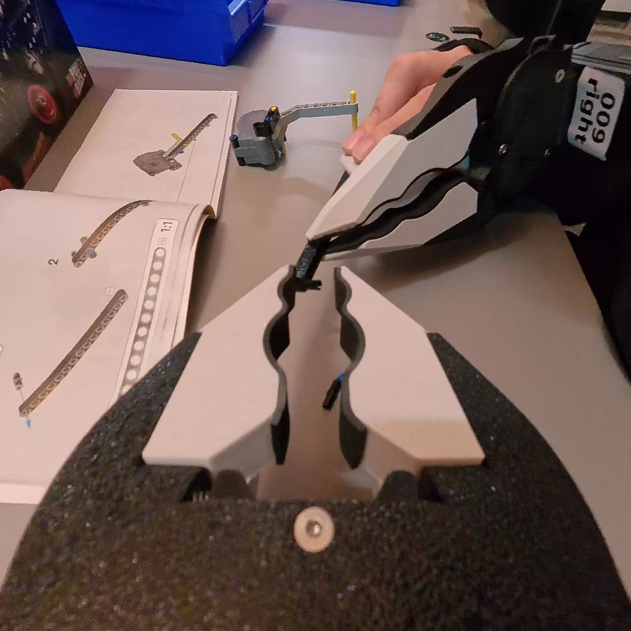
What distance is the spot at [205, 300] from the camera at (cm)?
21.0 cm.
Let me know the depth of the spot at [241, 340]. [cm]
9.4 cm.
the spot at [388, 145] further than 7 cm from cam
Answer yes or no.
Yes.
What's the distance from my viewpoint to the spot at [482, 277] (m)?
0.233 m.
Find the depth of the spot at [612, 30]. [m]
2.652 m.
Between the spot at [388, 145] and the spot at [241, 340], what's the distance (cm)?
12.0 cm.
